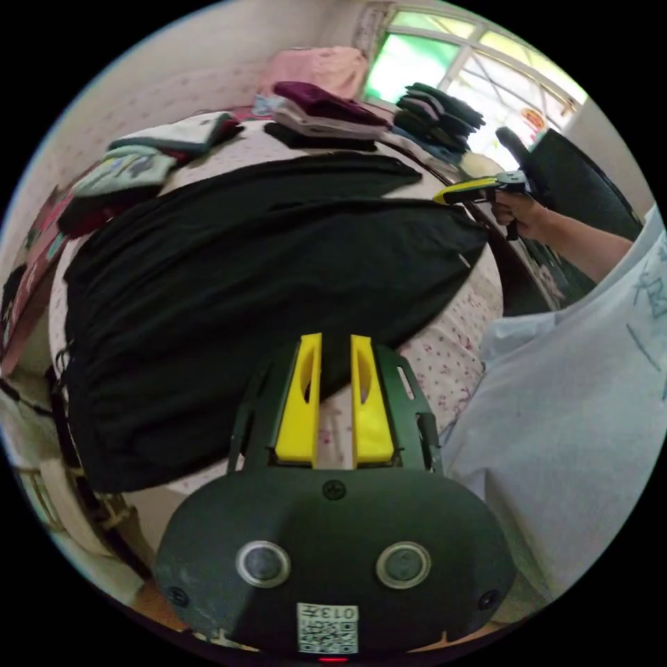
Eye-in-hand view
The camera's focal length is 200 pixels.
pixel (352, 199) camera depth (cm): 30.6
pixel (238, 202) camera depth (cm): 26.5
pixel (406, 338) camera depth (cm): 24.9
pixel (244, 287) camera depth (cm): 20.8
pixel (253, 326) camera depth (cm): 19.8
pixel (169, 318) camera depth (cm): 17.0
